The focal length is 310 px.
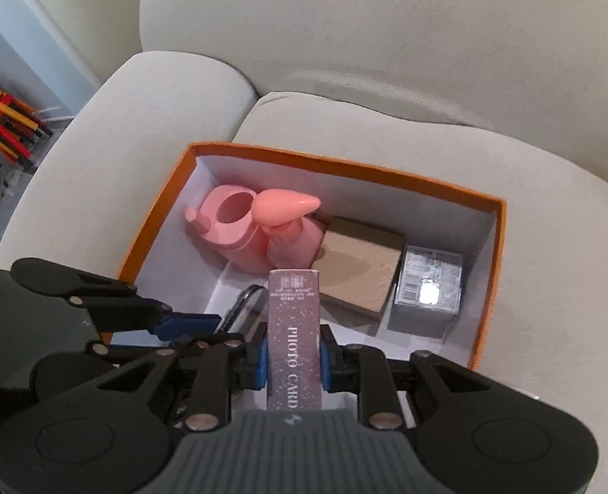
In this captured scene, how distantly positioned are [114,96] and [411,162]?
465mm

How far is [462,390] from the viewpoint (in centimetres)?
6.9

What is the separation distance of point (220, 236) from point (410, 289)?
149 millimetres

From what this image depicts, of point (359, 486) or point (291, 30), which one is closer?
point (359, 486)

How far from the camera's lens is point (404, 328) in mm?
242

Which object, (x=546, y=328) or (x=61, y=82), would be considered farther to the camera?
(x=61, y=82)

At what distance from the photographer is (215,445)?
0.05m

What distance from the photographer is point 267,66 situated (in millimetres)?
420

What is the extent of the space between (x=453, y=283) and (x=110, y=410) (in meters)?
0.21

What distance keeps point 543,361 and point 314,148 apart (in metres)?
0.35

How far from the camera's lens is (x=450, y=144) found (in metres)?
0.33

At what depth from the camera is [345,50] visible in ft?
1.15

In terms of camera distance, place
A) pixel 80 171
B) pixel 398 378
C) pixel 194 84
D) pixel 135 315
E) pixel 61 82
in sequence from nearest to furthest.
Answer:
pixel 398 378, pixel 135 315, pixel 80 171, pixel 194 84, pixel 61 82

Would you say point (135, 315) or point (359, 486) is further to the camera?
point (135, 315)

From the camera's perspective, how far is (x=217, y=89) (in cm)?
42.7

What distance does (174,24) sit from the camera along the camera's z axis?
16.19 inches

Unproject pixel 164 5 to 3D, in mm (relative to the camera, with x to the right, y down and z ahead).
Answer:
(-243, -429, 388)

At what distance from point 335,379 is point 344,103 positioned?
0.40 meters

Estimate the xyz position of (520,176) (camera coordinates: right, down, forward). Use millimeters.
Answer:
(252, -85, 296)

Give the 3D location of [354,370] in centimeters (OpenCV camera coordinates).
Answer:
(1.6, 3.9, 9.2)

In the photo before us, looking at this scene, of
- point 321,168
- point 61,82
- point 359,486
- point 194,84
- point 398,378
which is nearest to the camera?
point 359,486

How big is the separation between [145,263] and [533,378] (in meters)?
0.35

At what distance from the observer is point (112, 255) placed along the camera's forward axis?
32.7 centimetres
